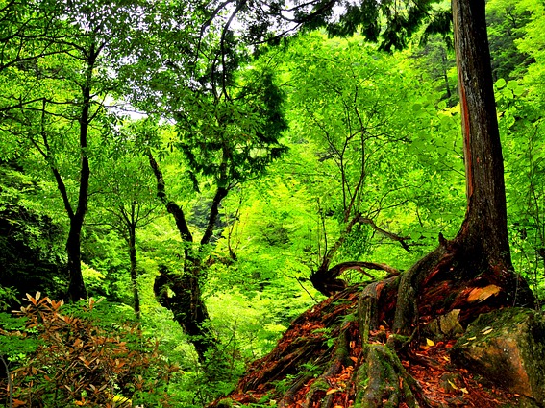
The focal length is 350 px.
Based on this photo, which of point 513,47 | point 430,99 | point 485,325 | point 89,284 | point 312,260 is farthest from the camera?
point 513,47

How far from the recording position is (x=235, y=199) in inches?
437

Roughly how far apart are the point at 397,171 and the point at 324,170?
72.4 inches

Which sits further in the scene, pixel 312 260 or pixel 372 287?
pixel 312 260

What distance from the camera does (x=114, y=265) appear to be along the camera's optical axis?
14.7 metres

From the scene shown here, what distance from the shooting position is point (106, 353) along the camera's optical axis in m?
2.26

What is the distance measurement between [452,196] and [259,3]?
4.70 meters

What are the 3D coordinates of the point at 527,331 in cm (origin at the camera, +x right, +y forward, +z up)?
(162, 217, -81)

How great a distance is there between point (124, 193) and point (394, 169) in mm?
7077

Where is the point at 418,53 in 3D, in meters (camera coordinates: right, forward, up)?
(12.73, 30.12, 13.13)

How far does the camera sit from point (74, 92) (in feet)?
26.6

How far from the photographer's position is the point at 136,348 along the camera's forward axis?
3.61 m

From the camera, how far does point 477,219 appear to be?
306 centimetres

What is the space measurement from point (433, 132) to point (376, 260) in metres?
3.95

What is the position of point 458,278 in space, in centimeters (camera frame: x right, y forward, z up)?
(169, 311, -68)

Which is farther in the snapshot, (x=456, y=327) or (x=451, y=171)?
(x=451, y=171)

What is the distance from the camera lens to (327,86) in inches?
277

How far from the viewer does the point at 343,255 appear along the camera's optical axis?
6.95 meters

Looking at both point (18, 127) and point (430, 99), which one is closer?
point (430, 99)

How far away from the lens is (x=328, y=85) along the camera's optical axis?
7.03 m

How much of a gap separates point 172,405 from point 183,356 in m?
7.81

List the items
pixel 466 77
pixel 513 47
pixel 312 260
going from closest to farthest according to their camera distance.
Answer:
pixel 466 77
pixel 312 260
pixel 513 47

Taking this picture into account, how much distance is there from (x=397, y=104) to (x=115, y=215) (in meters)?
9.63
